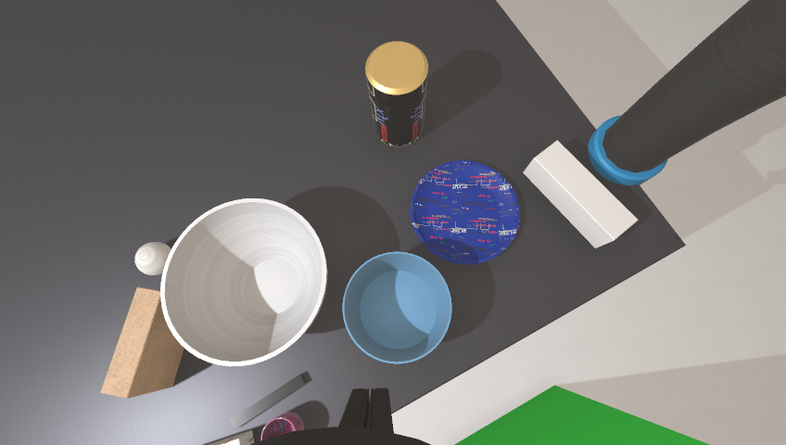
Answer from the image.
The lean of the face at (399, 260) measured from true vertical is 7 deg.
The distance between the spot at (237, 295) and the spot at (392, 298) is 18.1 cm.
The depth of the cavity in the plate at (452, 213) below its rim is 0.9 cm.
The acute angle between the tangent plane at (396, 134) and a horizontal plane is 90 deg.
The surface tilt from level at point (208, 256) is 62 deg.
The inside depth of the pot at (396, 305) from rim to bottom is 6.2 cm.
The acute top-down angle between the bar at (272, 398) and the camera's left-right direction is 32 deg.
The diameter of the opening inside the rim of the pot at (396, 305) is 10.7 cm.
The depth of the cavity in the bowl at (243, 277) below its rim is 8.2 cm.
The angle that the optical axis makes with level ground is 74 deg.
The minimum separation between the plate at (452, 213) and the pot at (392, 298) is 2.6 cm.
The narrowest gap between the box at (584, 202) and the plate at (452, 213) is 2.8 cm.
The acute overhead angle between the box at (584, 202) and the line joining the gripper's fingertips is 54 deg.
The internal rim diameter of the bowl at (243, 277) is 15.5 cm.
